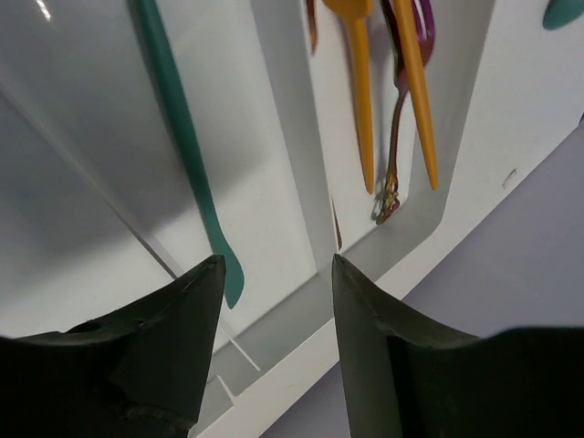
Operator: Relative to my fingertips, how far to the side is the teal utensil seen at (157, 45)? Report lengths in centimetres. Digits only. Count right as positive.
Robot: -3.8
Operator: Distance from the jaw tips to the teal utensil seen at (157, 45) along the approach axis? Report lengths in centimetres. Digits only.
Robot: 3.7
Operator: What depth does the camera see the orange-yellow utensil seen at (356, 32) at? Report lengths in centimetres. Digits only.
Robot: 15.2
